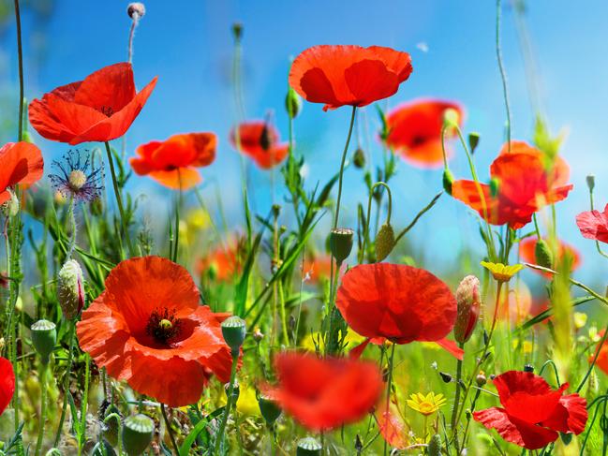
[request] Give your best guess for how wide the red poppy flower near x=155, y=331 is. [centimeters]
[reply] 5.7 centimeters.
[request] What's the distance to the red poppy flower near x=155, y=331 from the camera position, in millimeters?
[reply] 467 millimeters.
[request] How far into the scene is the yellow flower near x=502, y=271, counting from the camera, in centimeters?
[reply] 49.0 centimeters.
